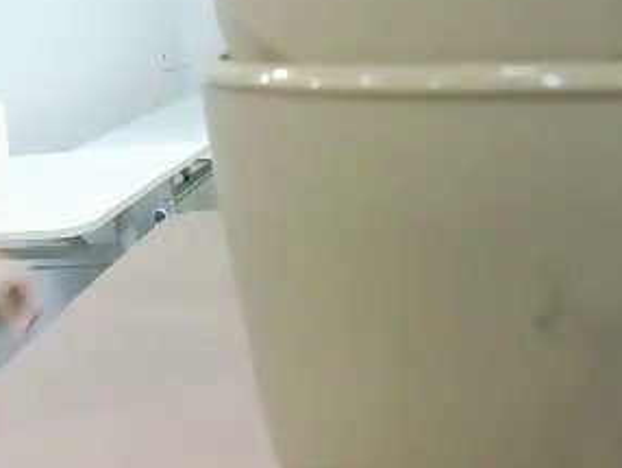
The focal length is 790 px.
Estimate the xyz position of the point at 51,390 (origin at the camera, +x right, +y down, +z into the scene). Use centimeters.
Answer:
(-22.1, 12.9, 63.3)

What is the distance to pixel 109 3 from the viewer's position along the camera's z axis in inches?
111.58

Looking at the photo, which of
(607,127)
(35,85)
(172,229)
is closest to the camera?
(607,127)

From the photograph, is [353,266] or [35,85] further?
[35,85]

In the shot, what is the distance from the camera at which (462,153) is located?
0.059 m

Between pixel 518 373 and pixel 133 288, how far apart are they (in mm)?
807

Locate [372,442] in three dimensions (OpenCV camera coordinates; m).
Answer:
(0.006, 0.020, 0.075)

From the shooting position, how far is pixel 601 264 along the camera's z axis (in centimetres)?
6.0

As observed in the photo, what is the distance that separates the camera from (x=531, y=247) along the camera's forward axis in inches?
2.38

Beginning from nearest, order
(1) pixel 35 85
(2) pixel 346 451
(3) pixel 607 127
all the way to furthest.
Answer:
1. (3) pixel 607 127
2. (2) pixel 346 451
3. (1) pixel 35 85

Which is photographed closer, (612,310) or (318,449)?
(612,310)

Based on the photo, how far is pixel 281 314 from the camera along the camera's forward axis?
77mm

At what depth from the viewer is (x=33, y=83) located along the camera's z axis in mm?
2330

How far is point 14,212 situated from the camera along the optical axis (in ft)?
4.185

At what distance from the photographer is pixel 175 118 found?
2.615 meters

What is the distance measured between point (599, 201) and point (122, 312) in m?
0.756

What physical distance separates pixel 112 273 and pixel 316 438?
0.843 m

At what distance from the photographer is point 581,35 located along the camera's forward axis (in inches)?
2.15

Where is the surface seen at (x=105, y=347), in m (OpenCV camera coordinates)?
(-0.189, 0.101, 0.700)

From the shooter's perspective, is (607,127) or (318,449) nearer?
(607,127)

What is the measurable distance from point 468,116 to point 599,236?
0.014 m

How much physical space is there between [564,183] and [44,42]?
2574 mm
